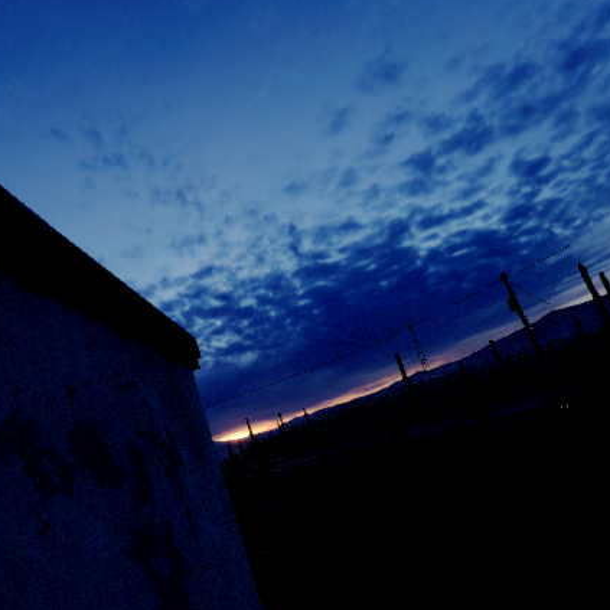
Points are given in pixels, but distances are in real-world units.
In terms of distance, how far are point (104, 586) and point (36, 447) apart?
50 cm

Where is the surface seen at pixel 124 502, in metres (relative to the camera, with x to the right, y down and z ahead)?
(-0.70, 0.77, 1.67)

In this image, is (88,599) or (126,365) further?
(126,365)

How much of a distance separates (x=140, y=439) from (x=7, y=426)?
3.08ft

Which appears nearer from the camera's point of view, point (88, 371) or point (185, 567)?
point (88, 371)

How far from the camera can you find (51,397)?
143 centimetres

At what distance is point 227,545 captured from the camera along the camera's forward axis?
9.30 feet

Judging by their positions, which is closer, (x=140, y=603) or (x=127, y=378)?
(x=140, y=603)

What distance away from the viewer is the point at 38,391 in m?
1.37

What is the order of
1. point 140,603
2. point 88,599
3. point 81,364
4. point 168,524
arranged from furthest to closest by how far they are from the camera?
1. point 168,524
2. point 81,364
3. point 140,603
4. point 88,599

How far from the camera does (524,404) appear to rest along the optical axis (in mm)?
47610

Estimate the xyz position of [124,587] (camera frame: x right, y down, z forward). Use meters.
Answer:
(-0.62, 0.97, 1.44)

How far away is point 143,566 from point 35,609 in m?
0.67

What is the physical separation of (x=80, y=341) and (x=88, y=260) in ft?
1.30

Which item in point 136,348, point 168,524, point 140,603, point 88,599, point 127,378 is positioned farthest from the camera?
point 136,348

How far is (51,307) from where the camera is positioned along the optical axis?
1658mm

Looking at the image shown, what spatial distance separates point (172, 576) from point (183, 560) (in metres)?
0.19

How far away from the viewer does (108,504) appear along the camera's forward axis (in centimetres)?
154

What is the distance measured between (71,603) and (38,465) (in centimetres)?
39

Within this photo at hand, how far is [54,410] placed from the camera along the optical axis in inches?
55.8

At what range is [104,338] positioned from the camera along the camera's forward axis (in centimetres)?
206

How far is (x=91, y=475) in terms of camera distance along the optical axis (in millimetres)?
1498

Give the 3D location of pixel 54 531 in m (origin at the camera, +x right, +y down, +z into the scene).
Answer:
(-0.71, 0.64, 1.18)
